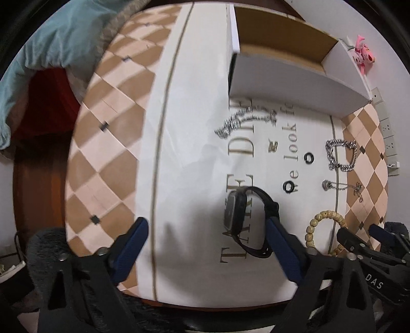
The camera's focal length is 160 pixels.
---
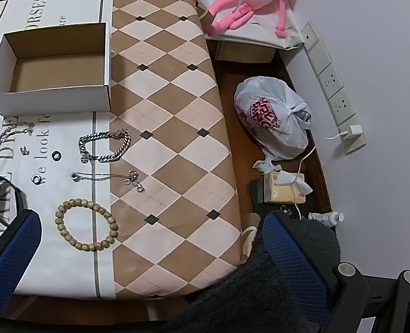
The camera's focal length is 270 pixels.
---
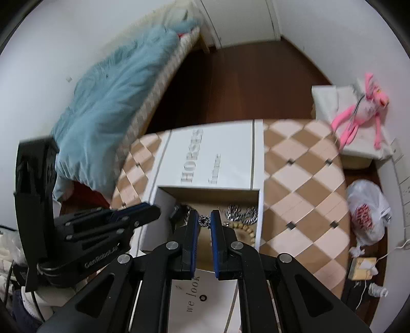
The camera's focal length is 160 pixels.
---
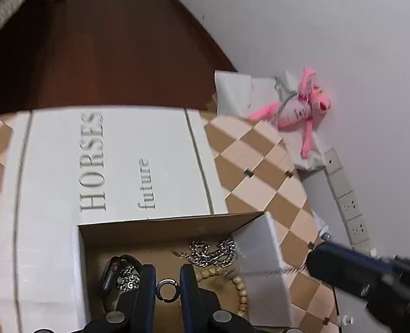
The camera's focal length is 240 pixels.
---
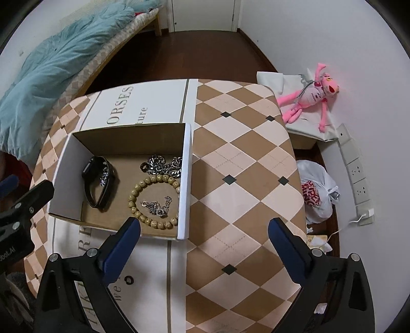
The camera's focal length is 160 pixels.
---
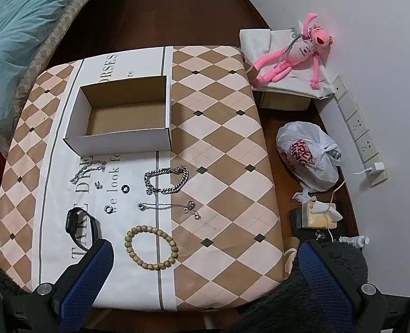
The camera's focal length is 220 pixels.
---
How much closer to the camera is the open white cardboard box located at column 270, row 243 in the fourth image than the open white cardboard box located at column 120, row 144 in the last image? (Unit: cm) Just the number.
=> 13.3
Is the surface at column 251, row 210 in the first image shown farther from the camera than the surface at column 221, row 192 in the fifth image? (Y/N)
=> N
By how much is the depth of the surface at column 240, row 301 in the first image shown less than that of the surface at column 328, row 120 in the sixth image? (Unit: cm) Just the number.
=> 70.3
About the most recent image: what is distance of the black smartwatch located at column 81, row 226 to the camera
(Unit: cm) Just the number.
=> 32.2
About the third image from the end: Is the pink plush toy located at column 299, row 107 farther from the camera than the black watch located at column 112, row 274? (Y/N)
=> Y
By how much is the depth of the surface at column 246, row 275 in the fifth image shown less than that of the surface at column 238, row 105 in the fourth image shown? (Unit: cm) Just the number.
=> 69.1
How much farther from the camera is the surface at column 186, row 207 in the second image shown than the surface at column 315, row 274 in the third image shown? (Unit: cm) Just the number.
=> 19.0
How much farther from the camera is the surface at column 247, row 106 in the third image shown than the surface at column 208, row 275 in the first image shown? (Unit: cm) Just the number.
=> 84.1
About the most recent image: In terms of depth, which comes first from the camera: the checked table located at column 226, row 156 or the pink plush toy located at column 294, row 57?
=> checked table
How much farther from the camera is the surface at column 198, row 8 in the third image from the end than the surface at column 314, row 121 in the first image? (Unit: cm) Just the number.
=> 134.4
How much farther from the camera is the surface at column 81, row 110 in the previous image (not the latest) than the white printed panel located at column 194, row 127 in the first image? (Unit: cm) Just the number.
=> 11.2
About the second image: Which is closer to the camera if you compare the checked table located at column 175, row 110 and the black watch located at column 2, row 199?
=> black watch
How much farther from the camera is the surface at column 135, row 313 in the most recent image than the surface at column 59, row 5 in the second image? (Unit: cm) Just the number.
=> 21.6
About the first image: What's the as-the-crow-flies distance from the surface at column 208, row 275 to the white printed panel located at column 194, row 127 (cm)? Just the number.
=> 16.2
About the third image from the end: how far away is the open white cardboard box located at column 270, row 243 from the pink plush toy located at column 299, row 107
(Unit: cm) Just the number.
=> 71.2
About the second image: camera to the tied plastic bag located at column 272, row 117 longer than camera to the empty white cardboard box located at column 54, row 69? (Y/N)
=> Y
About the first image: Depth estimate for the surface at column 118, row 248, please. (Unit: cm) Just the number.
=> 7.0
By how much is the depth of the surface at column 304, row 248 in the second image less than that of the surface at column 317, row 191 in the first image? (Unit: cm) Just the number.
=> 6.1
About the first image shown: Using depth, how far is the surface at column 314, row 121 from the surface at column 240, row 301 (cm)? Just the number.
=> 24.7
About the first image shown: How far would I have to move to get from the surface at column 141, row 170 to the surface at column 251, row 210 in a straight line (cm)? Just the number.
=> 12.2
